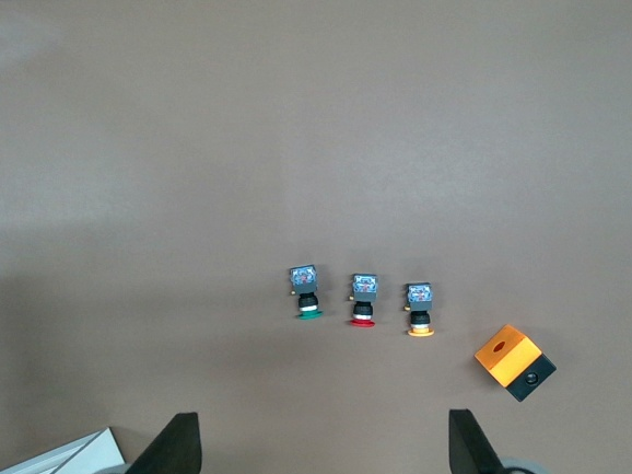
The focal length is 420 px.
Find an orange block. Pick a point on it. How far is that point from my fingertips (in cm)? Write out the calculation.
Where the fingertips would meet: at (324, 418), depth ≈ 16.4 cm
Orange block: at (508, 353), depth ≈ 58.8 cm
Ahead = object depth - fingertip depth = 58.8 - 16.4 = 42.4 cm
Right of the fingertips ≈ 22.9 cm
Down from the fingertips ≈ 6.4 cm
Distance = sqrt(ahead^2 + right^2 + down^2) = sqrt(42.4^2 + 22.9^2 + 6.4^2) = 48.6 cm
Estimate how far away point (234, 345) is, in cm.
66.0
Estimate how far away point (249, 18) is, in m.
0.60
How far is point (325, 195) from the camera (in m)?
0.63
